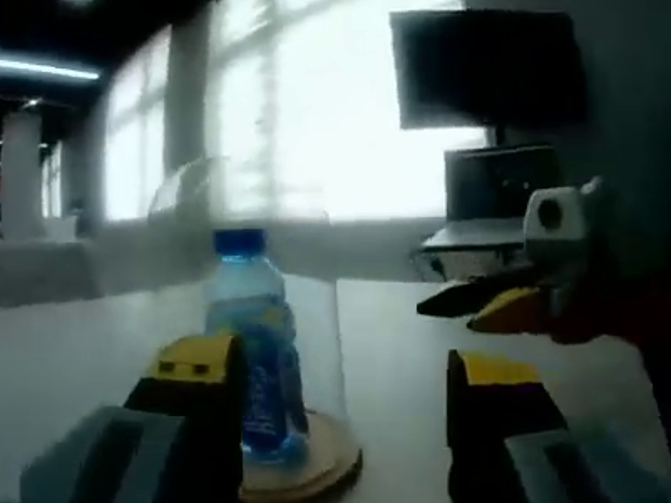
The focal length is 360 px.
### Say the depth of the spot at (281, 97).
73.5in

### Which is at a greater distance from the camera, the spot at (663, 149) or the spot at (210, 386)?
The spot at (663, 149)

### What's the depth of the spot at (268, 411) in this frame?
10.2in

